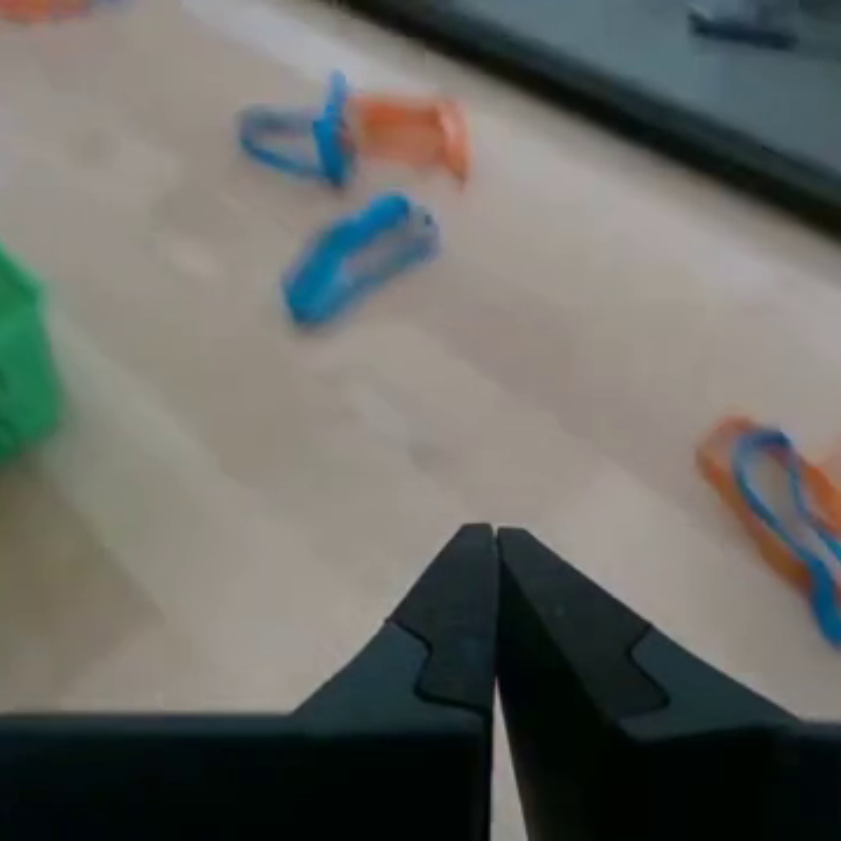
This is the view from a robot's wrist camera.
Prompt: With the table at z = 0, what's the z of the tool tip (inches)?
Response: The tips are 4.6 inches up.

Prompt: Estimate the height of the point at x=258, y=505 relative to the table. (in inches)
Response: Its height is 0.0 inches.

